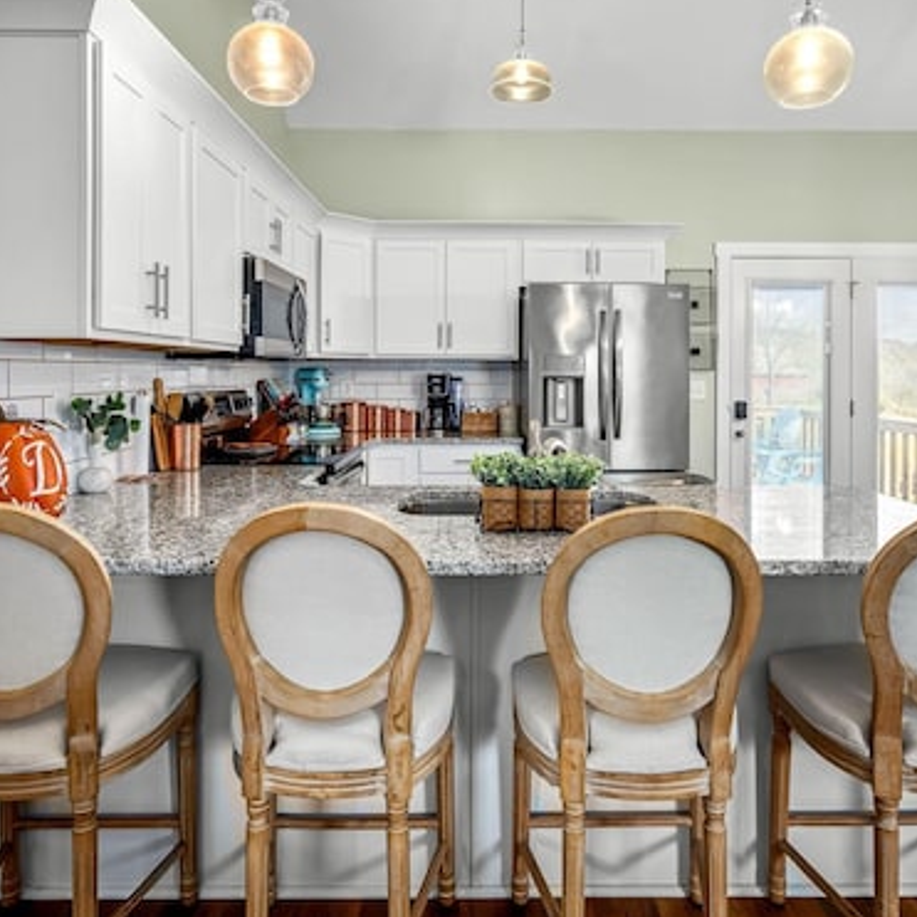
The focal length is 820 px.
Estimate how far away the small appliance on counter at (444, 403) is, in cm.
497.7
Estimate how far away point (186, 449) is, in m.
3.121
